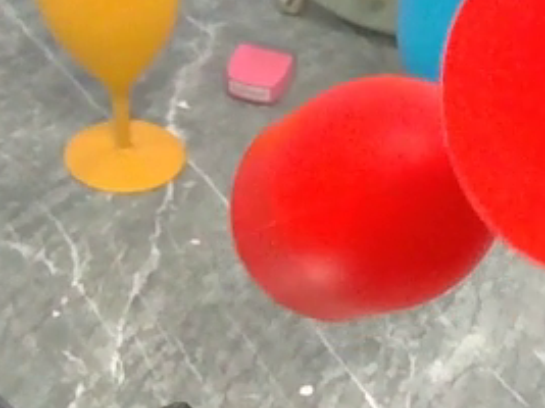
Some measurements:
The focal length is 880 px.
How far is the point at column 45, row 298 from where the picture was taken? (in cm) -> 53.4
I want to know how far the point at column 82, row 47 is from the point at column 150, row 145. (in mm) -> 103
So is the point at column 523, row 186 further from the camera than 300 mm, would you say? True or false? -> False.
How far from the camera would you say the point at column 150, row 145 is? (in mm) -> 636
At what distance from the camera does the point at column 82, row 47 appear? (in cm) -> 54.7
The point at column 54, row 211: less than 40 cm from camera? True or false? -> False.
